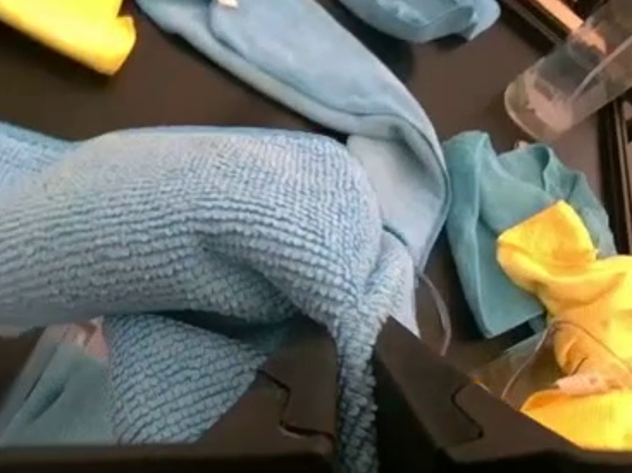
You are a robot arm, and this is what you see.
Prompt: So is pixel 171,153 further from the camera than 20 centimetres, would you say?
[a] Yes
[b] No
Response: b

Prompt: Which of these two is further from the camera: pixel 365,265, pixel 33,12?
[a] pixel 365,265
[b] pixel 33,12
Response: b

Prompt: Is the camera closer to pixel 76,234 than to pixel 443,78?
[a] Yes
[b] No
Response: a

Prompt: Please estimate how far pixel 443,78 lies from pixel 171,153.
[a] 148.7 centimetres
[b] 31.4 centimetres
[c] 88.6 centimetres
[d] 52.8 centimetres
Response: d

